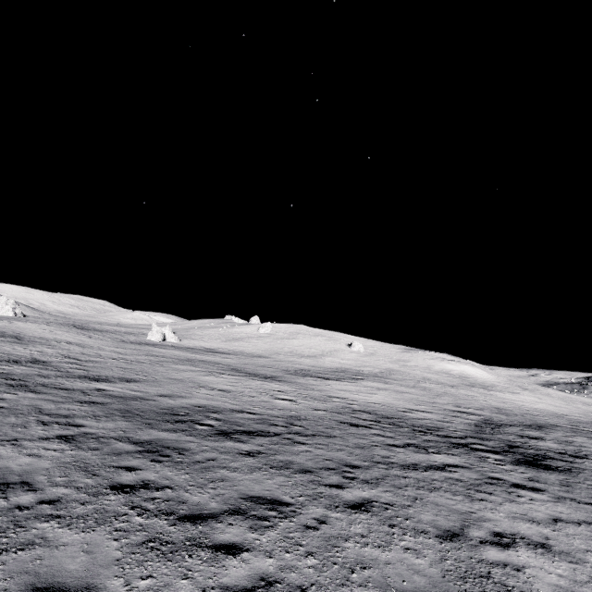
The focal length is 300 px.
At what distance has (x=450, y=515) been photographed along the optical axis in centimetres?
793

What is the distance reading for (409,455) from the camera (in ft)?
41.2

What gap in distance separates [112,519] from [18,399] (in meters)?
10.6

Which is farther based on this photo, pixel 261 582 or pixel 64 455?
pixel 64 455

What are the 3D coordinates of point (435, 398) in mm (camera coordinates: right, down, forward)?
(15917, 11687, 33844)

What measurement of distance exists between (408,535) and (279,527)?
9.78ft

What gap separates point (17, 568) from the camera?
14.6ft

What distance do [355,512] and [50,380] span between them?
18.0m

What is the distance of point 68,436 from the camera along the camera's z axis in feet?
31.3

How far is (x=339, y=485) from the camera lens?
880cm

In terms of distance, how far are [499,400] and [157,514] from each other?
158 ft

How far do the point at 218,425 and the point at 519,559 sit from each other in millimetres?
10555

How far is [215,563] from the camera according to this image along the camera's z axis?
509 cm

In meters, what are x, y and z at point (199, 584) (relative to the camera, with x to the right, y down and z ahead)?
(-1.51, 4.51, 4.64)

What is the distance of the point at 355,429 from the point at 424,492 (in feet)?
21.7

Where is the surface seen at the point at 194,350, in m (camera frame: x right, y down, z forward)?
(-17.12, 9.15, 50.03)

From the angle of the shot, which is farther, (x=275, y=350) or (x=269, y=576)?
(x=275, y=350)

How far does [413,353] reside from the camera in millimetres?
73562

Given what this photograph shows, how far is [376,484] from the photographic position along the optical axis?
9234 millimetres

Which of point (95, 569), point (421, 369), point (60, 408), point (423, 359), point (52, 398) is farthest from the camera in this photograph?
point (423, 359)

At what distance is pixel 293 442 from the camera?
1209 cm

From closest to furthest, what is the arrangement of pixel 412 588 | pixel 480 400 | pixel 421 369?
1. pixel 412 588
2. pixel 480 400
3. pixel 421 369

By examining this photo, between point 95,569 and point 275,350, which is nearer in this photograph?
point 95,569
